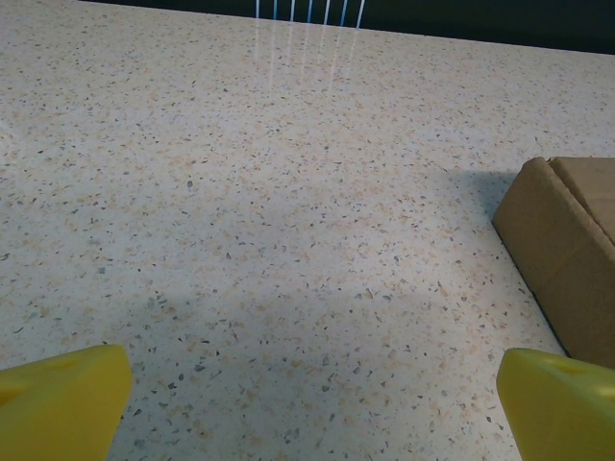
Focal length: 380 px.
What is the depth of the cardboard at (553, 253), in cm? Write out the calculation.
Real size ≈ 8.7 cm
Opposite edges: (553, 158), (553, 329)
Size in the image = 329 - 158 = 171 px
Distance from the camera = focal length * real size / size in the image = 380 * 8.7 / 171 = 19.3 cm
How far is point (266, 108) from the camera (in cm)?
28.0
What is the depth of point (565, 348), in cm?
18.0
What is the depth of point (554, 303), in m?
0.185
